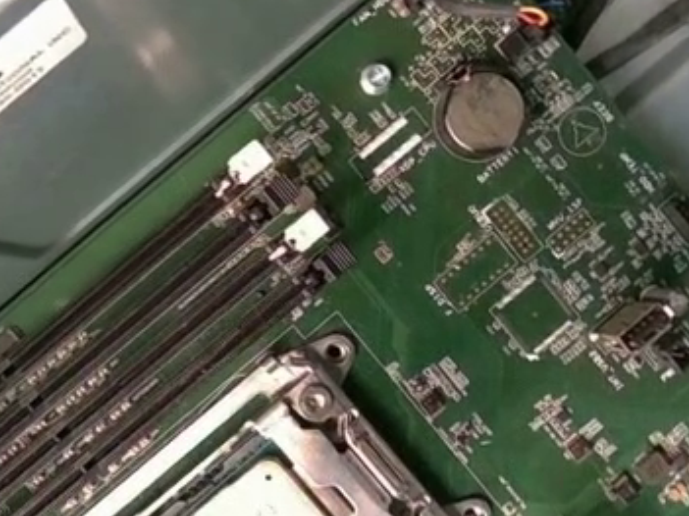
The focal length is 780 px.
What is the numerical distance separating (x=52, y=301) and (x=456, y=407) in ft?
0.350

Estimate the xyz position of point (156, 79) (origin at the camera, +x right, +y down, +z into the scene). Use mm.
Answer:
(-32, -30, 130)

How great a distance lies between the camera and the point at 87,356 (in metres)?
0.186

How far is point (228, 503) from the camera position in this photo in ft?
0.607

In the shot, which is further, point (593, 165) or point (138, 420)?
point (593, 165)

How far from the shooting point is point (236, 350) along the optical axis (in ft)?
0.627

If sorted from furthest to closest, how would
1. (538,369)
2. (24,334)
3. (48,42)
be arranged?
(538,369) > (24,334) > (48,42)

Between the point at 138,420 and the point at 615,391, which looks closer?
the point at 138,420

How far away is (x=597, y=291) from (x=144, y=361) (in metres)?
0.118

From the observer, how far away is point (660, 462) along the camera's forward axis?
0.208m

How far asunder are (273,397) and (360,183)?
5.8 cm

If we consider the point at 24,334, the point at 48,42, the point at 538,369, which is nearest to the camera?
the point at 48,42

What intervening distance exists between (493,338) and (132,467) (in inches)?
3.86

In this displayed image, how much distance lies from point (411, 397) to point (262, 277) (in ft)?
0.162

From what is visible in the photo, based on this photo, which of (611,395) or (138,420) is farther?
(611,395)

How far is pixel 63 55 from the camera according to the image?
0.092 m

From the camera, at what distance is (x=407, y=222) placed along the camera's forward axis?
202 mm

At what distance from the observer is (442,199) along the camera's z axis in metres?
0.204

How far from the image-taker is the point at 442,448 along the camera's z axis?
20.2 centimetres

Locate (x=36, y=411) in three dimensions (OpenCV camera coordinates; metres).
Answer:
(-0.077, 0.038, 0.184)

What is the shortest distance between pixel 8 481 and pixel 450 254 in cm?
12.6

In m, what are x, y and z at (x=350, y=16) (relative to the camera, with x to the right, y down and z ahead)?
(0.001, -0.061, 0.202)

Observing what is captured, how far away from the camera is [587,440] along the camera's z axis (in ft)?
0.680
